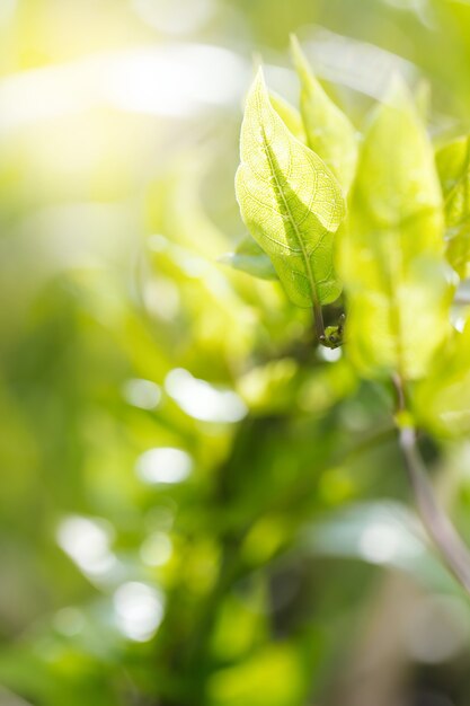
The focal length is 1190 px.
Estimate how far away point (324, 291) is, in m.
0.220
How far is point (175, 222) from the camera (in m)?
0.315
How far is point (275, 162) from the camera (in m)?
0.209
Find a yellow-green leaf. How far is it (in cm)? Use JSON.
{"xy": [396, 246], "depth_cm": 21.3}
